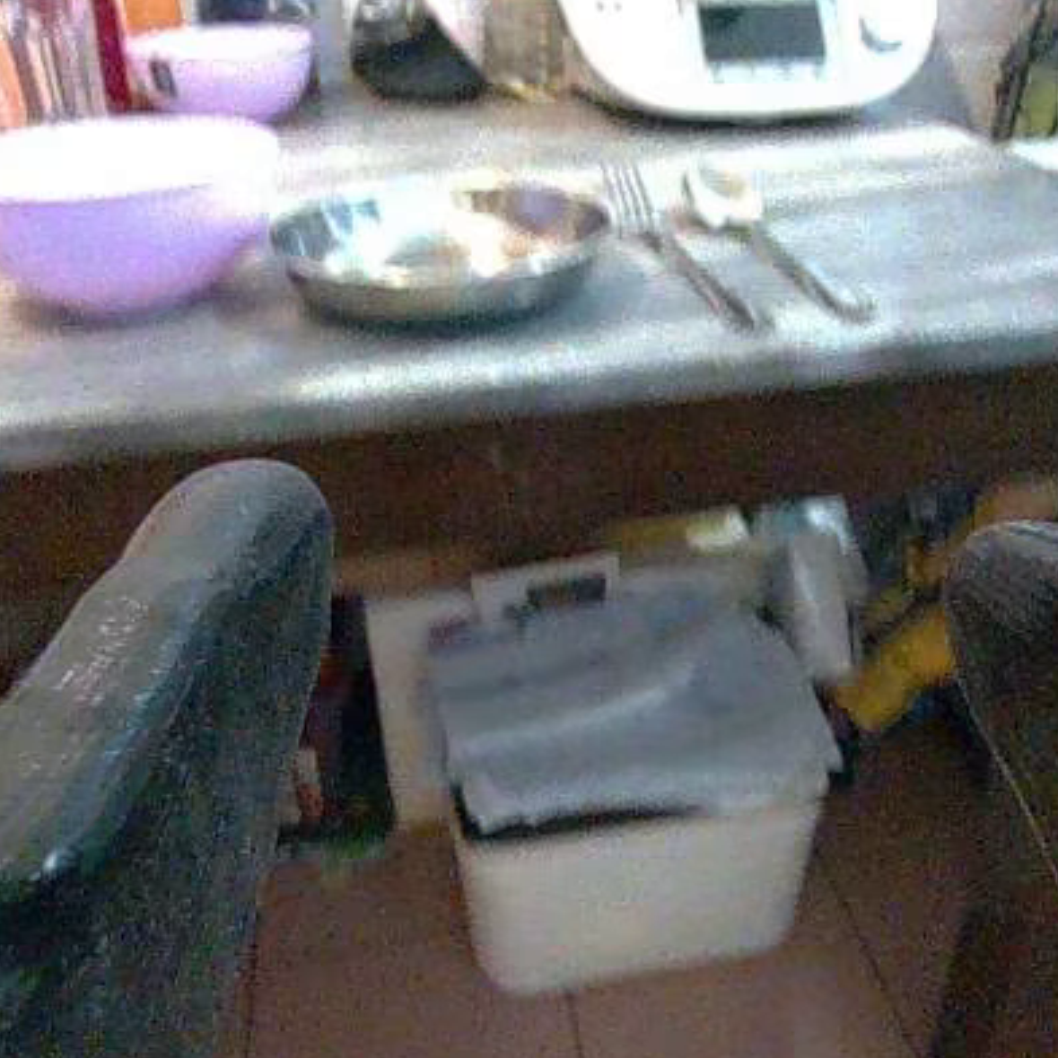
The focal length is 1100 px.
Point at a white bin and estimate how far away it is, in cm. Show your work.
Pixel: (633, 849)
Opposite edges: (469, 916), (801, 882)
Size in pixels = sqrt((801 - 469)^2 + (916 - 882)^2) = 334 px
Real size ≈ 29.6 cm
Depth = focal length * real size / size in pixels = 1100 * 29.6 / 334 = 97.5 cm
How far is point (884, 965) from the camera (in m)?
1.003
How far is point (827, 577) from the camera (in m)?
1.061
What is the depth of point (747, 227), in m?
0.570
